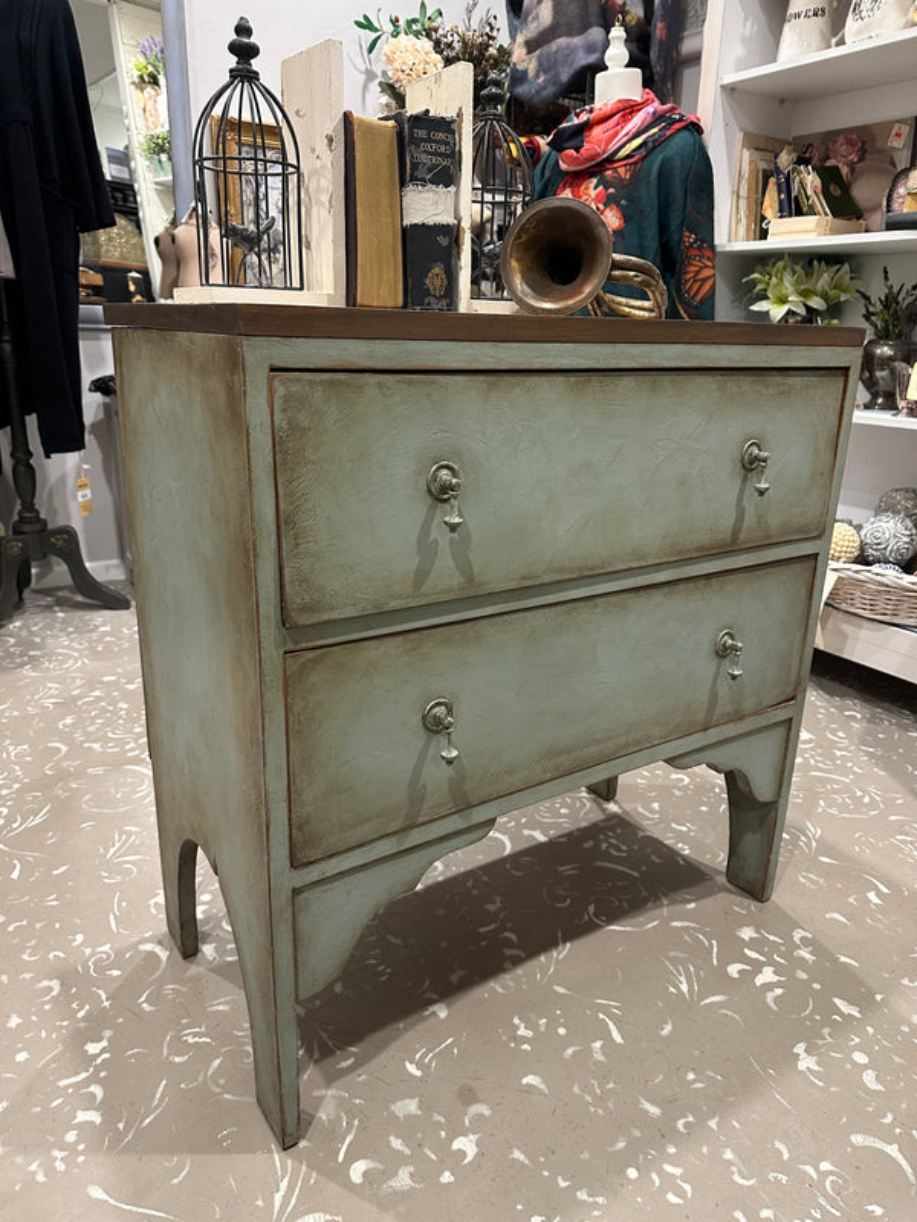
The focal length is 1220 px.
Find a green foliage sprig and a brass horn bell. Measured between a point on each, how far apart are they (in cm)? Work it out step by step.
Green foliage sprig: pixel (801, 289), depth ≈ 240.2 cm
Brass horn bell: pixel (573, 265), depth ≈ 135.7 cm
Offset across the image ≈ 60.3 cm
Depth offset = 240.2 - 135.7 = 104.5 cm
Distance = √(offset across the image² + depth offset²) = √(60.3² + 104.5²) = 120.6 cm
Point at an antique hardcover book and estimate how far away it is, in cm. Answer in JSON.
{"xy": [430, 210], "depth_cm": 133.7}
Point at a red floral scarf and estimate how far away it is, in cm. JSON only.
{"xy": [616, 132], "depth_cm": 199.8}
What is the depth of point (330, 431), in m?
1.125
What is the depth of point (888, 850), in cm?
179.2
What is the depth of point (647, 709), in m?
1.430
